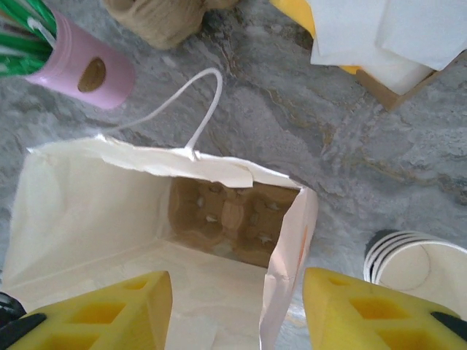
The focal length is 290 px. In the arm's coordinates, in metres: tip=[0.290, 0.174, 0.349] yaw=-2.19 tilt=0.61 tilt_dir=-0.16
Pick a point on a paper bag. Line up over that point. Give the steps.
Paper bag: pixel (91, 229)
Spot straight below the gripper: (306, 219)
Offset right in the image ≈ -0.190 m
Offset up in the image ≈ 0.003 m
Image right, in the arm's axes = (cos(yaw), sin(yaw)) = (cos(-2.19), sin(-2.19)) = (-0.580, -0.814)
Image up, in the arm's axes = (-sin(yaw), cos(yaw)) = (0.814, -0.580)
Move = offset right · image right + offset up · image up = -0.190 · (-0.580, -0.814) + 0.003 · (0.814, -0.580) = (0.113, 0.153) m
New position = tip + move = (0.290, 0.174) + (0.113, 0.153) = (0.403, 0.327) m
Length of the move = √(0.113² + 0.153²) = 0.190 m
Lined up already (within 0.02 m)? 0.190 ≥ 0.02, so no
